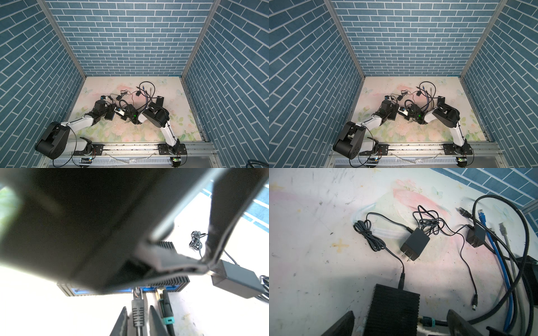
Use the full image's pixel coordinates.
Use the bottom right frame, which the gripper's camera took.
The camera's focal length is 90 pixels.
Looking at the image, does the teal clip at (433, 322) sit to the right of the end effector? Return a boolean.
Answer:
True
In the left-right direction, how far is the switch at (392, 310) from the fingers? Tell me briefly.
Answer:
Best guess: 0.8 cm to the left.
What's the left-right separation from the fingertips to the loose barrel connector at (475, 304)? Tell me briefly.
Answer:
Best guess: 15.4 cm to the right.
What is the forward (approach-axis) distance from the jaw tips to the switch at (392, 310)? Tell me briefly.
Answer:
Roughly 2.0 cm ahead of the tips.
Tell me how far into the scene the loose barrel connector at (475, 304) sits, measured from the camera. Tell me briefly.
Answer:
Somewhere near 18.9 cm.
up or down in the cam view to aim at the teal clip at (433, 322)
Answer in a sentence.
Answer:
Shift down, then it points at the teal clip at (433, 322).
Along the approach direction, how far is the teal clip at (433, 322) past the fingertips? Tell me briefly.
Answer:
Approx. 2.4 cm.
